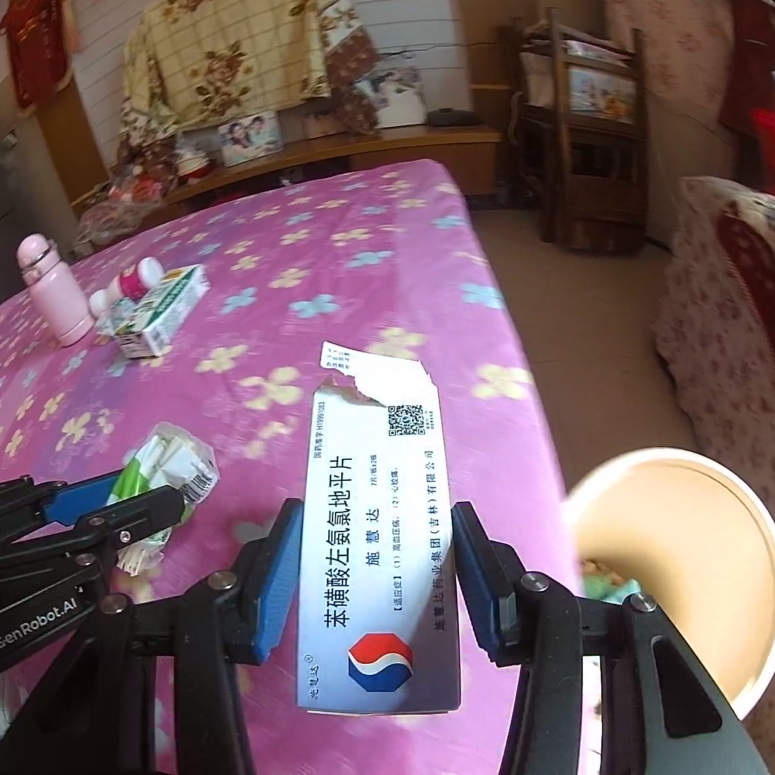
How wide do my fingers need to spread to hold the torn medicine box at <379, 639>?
43 mm.

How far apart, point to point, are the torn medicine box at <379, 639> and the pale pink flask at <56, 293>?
536 mm.

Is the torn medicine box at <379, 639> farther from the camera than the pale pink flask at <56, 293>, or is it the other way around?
The pale pink flask.

